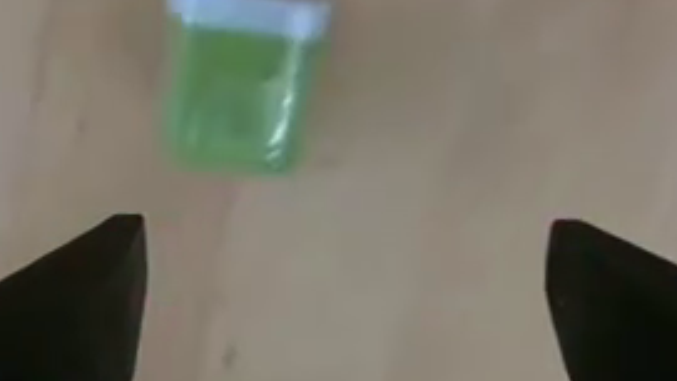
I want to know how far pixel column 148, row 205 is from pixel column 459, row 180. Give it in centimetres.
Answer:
7.3 cm
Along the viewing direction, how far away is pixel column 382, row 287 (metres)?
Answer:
0.200 m
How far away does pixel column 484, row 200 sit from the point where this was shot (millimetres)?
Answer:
195 mm
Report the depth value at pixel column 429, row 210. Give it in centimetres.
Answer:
19.4 cm
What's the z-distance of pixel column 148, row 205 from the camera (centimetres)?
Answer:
18.6 cm
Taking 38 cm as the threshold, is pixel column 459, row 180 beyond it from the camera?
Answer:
no
